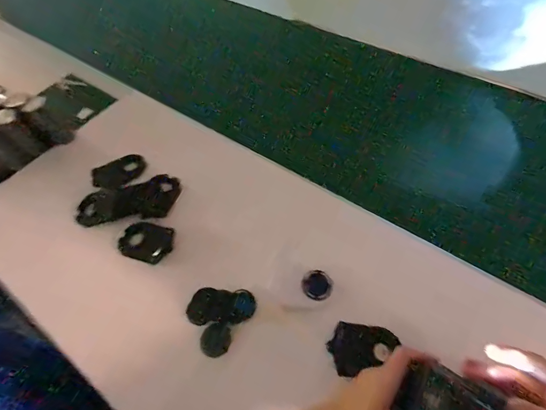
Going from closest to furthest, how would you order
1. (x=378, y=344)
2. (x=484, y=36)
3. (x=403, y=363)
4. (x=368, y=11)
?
(x=403, y=363) < (x=378, y=344) < (x=484, y=36) < (x=368, y=11)

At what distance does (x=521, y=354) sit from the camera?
0.33 metres

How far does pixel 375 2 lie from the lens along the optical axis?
2.105 feet

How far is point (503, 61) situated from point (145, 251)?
0.71 metres

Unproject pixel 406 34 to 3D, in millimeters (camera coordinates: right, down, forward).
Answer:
(271, -346, 645)

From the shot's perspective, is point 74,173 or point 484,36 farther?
point 74,173

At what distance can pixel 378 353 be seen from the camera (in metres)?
0.41

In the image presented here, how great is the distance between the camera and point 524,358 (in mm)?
326

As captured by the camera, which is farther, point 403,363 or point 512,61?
point 512,61

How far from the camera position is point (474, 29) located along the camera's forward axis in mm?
590

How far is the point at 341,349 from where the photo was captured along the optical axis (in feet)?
1.38

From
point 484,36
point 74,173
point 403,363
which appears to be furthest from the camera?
point 74,173

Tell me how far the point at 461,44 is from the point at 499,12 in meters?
0.08

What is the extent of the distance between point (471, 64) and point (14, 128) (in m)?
0.85

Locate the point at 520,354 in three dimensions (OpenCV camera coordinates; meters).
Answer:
(0.240, 0.143, 0.327)

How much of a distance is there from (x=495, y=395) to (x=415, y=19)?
0.63 meters

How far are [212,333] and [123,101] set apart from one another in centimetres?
51.2

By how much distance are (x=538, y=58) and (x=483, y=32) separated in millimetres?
106

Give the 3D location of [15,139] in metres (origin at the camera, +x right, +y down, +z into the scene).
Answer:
(-0.449, -0.118, 0.625)

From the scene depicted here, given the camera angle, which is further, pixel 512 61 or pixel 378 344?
pixel 512 61

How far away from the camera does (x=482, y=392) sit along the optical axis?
0.32 metres

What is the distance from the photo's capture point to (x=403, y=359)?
345mm

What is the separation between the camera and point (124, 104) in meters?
0.72
